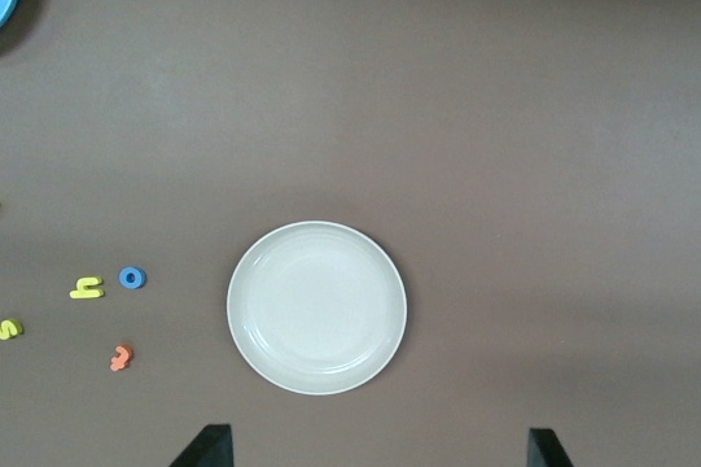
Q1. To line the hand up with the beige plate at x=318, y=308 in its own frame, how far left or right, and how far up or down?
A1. The in-plane displacement from the gripper axis to the beige plate at x=318, y=308 amounts to 3.9 inches to the left and 1.8 inches down.

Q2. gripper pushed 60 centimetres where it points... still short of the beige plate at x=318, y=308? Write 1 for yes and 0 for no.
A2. 0

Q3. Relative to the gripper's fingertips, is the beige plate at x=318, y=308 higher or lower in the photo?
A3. In the photo, the beige plate at x=318, y=308 appears higher than the gripper's fingertips.

